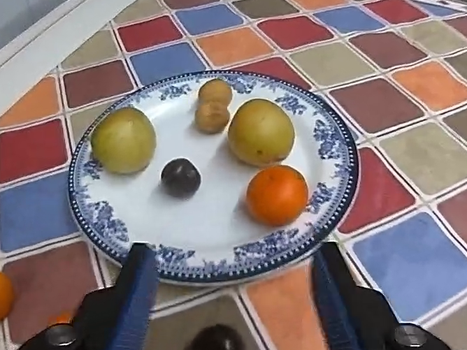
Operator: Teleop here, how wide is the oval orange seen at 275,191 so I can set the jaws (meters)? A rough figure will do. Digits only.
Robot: 0.04
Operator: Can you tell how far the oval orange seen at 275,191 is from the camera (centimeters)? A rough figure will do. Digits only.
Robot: 27
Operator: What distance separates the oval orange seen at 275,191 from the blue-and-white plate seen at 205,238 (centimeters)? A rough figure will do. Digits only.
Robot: 6
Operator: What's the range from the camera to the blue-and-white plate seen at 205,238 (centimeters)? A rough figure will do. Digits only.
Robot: 28
